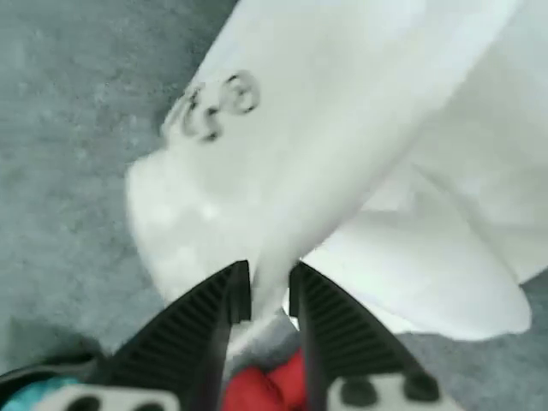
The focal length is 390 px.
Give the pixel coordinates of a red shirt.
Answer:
(281, 382)

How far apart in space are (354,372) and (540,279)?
0.493ft

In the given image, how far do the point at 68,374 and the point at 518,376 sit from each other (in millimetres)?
242

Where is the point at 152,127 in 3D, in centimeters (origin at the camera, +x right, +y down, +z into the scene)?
(-5.0, -3.3, 17.3)

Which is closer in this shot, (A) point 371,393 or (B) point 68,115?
(A) point 371,393

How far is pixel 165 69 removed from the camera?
0.539 ft

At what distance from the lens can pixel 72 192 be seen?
0.186m

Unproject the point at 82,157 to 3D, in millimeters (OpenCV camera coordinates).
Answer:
(-84, -20, 180)

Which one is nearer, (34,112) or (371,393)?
(371,393)

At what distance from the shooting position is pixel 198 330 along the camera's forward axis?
97mm

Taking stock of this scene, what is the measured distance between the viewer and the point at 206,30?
158 millimetres

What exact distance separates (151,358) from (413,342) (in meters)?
0.157

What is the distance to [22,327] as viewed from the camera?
0.215m

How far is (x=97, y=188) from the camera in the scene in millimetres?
184

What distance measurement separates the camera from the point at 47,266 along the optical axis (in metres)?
0.200

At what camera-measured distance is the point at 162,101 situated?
168 millimetres
